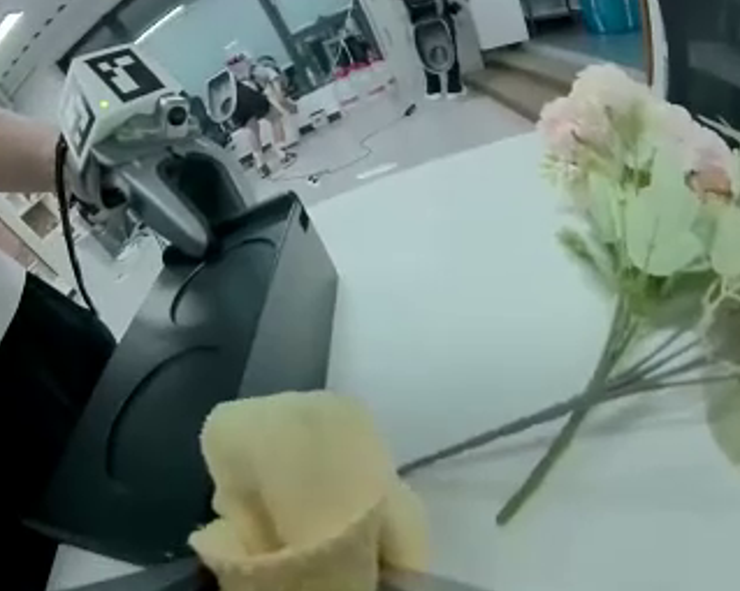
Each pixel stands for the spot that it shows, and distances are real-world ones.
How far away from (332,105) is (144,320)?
448.8cm

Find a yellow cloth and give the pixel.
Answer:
(293,522)

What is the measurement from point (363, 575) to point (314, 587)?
0.040 feet

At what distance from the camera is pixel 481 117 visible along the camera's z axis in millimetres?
2774

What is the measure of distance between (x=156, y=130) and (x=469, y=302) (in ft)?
0.880

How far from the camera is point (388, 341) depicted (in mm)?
253

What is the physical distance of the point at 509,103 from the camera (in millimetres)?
2722

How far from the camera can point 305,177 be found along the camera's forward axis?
3113 millimetres

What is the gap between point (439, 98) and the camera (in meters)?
3.443

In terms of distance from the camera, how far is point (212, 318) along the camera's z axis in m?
0.193

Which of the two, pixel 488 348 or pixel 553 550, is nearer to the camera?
pixel 553 550

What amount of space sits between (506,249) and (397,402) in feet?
0.526

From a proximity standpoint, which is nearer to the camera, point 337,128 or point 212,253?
point 212,253

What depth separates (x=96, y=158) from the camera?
208 millimetres

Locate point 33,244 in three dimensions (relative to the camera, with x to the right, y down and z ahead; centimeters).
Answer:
(-358.9, -81.3, 283.1)

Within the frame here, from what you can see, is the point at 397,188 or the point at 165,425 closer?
the point at 165,425

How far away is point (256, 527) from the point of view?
2.77 inches

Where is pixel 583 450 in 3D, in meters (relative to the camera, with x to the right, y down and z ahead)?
(0.110, 0.070, 0.156)
